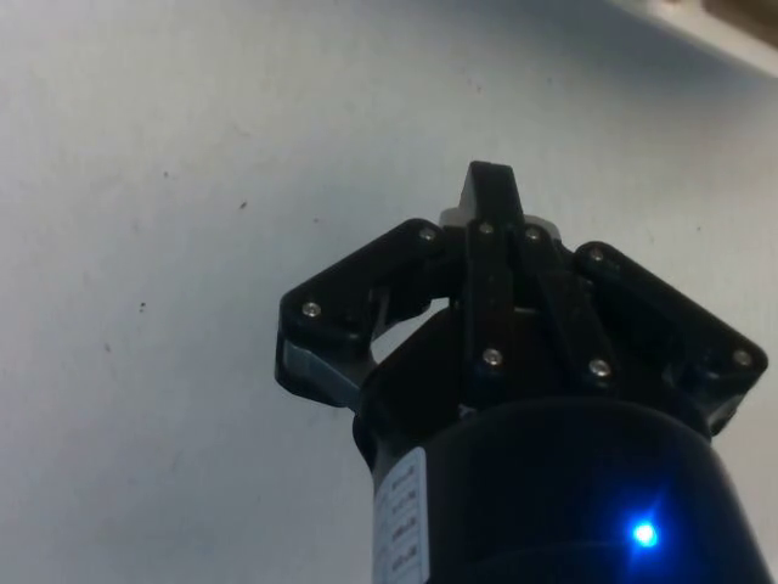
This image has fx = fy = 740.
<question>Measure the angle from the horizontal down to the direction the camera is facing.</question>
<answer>65 deg.</answer>
